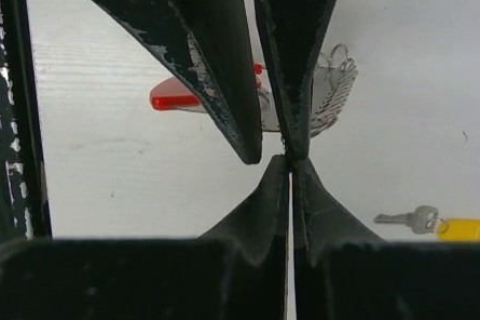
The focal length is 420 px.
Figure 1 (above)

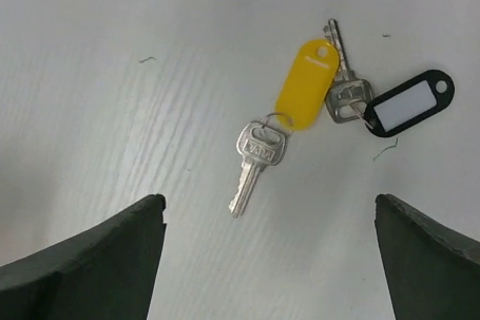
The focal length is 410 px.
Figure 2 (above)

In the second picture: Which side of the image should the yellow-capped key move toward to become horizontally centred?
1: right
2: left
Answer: 2
